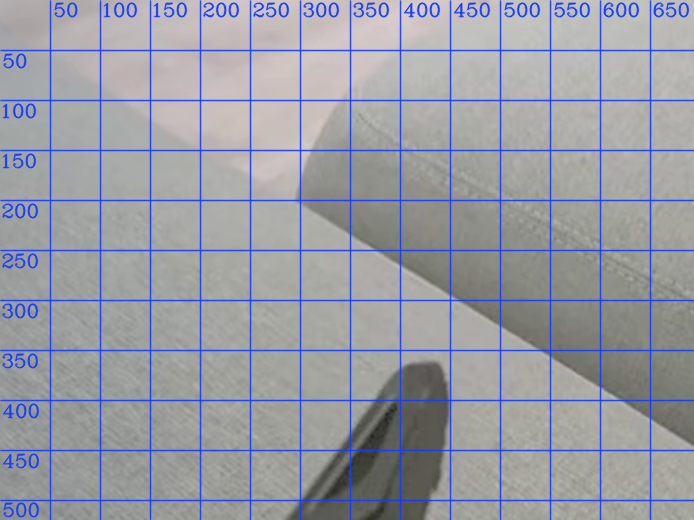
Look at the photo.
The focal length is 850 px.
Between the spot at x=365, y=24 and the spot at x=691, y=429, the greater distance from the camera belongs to the spot at x=365, y=24.
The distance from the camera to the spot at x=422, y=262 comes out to 20.0 inches.
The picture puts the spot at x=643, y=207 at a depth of 17.6 inches.
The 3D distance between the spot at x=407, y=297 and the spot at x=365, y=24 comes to 41.9 inches.
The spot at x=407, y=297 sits 14.9 inches from the camera.
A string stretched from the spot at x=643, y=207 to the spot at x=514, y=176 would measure 3.0 inches.
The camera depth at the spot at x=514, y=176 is 19.0 inches.
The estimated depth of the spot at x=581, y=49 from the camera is 21.8 inches.
